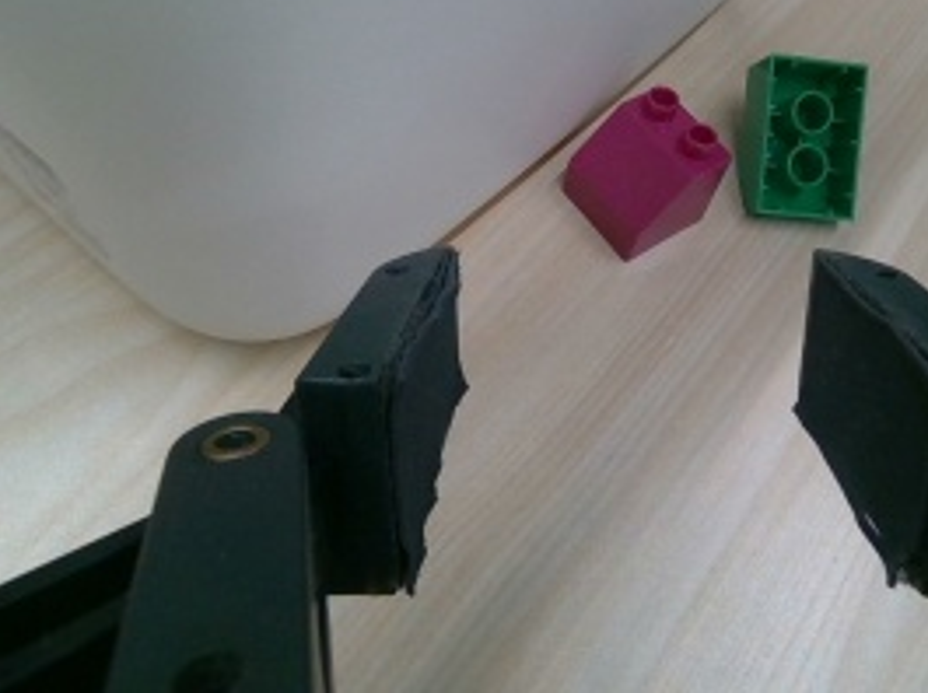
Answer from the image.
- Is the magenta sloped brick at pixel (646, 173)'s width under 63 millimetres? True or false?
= true
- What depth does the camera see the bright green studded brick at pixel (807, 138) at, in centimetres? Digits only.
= 23.2
